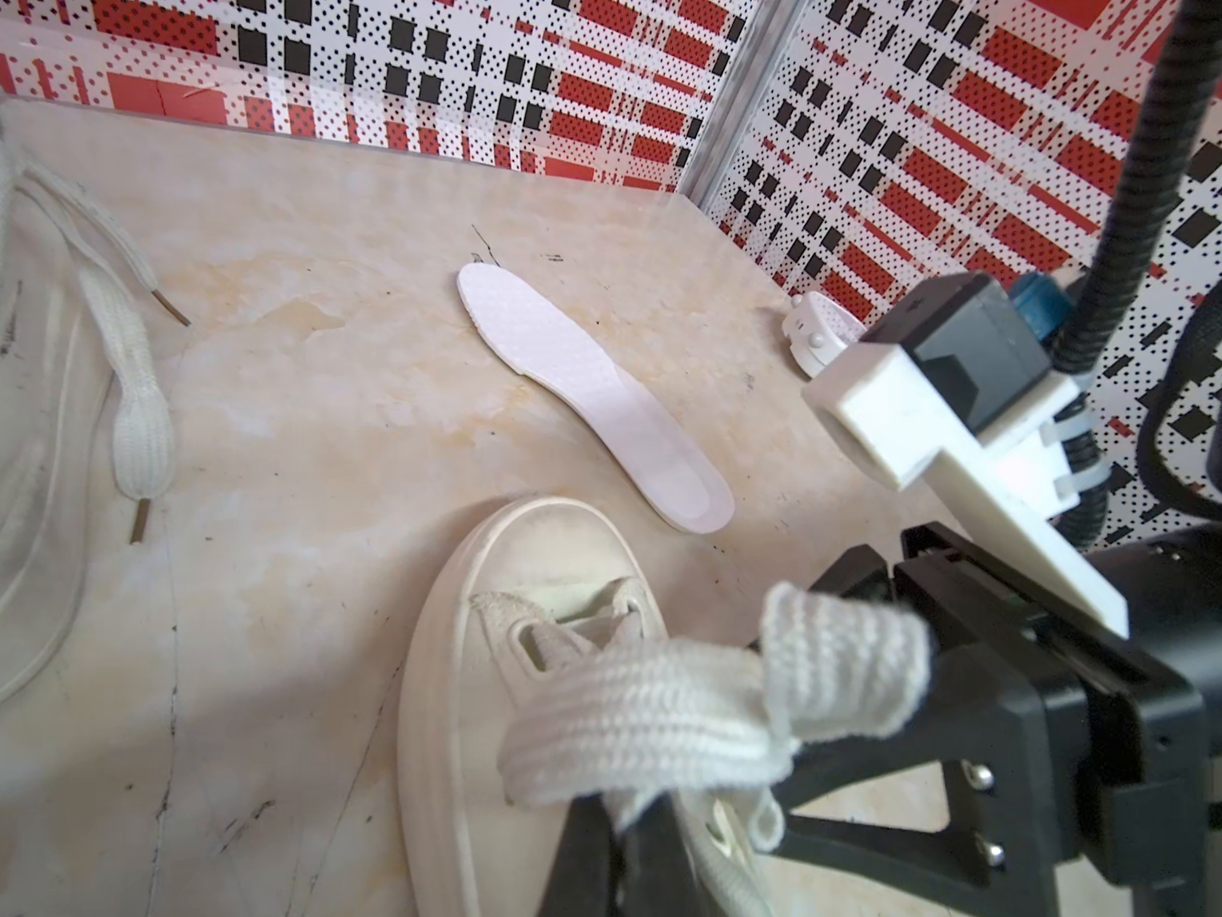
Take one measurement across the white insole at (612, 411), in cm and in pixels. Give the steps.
Actual span ≈ 23.9 cm
Opposite edges: (465, 267), (726, 522)
Span in pixels = √((726 − 465)² + (522 − 267)²) = 365 px
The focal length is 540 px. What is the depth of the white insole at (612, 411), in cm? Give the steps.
Distance = focal length × actual span ÷ span in pixels = 540 × 23.9 ÷ 365 = 35.4 cm
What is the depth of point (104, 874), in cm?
14.4
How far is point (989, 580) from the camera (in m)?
0.160
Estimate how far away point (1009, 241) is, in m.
0.516
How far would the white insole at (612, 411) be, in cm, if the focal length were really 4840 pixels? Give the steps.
Distance = focal length × actual span ÷ span in pixels = 4840 × 23.9 ÷ 365 = 316.9 cm
